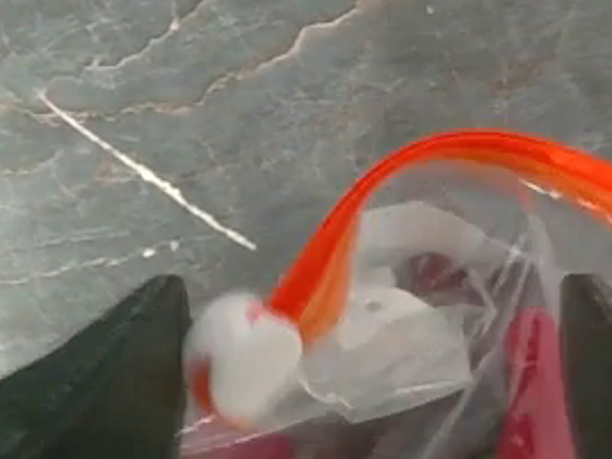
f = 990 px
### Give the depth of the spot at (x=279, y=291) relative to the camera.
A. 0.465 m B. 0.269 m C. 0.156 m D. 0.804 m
B

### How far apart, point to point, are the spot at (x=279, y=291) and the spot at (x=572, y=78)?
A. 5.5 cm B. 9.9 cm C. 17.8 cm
B

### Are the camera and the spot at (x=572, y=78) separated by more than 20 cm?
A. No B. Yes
B

